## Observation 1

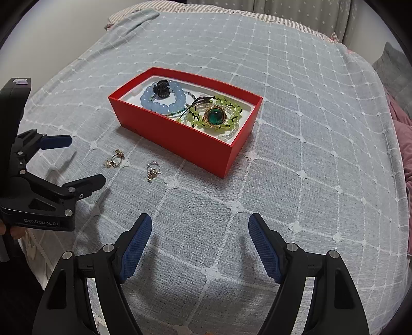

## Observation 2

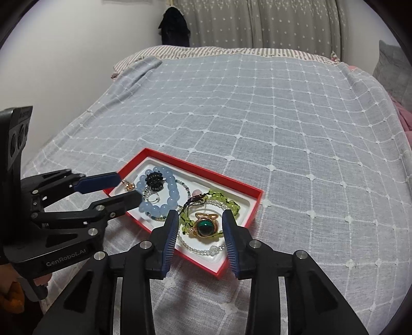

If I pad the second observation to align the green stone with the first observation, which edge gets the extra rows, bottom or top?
bottom
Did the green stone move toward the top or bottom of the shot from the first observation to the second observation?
bottom
